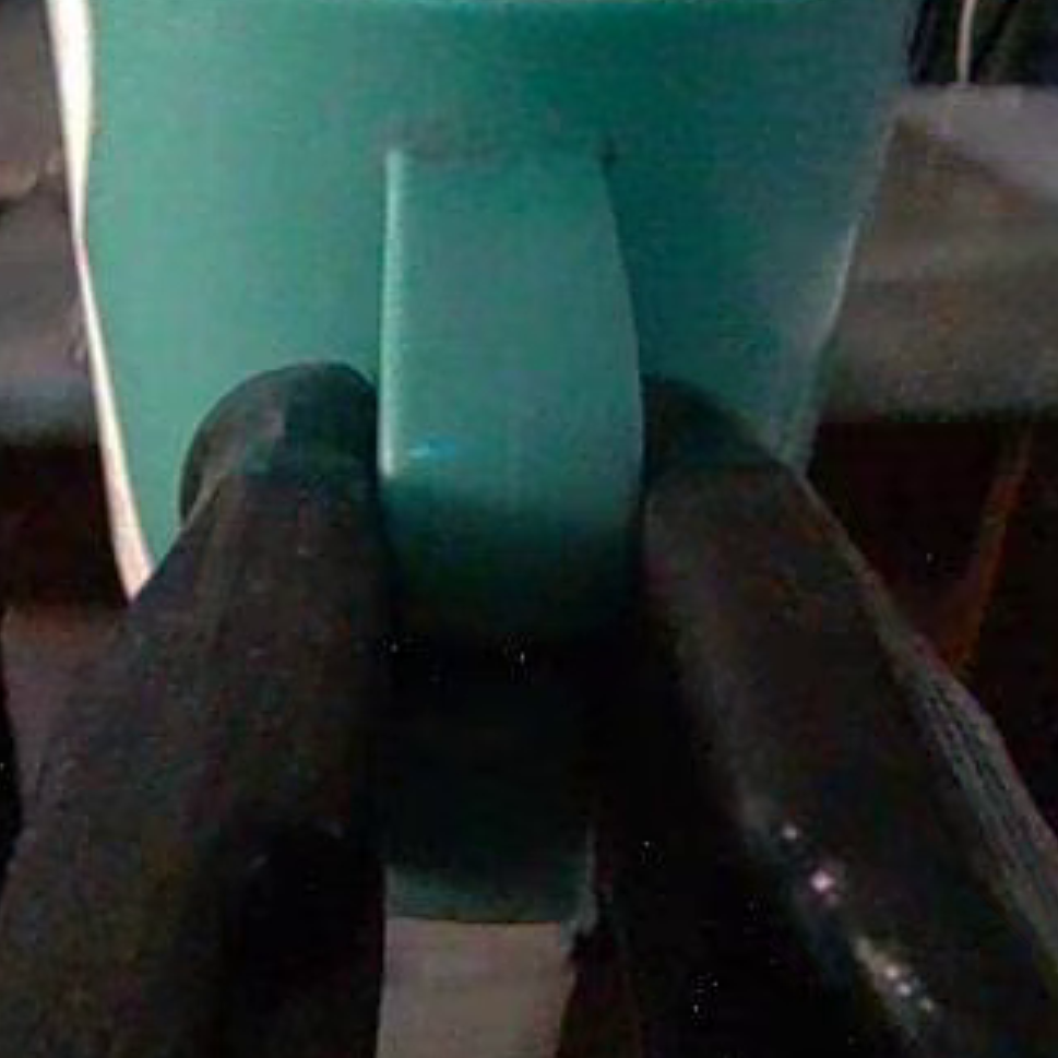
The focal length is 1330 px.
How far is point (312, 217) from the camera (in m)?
0.093
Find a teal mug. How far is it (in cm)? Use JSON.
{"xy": [492, 116], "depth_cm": 8.6}
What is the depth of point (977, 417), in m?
0.391
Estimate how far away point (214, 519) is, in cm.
7.3
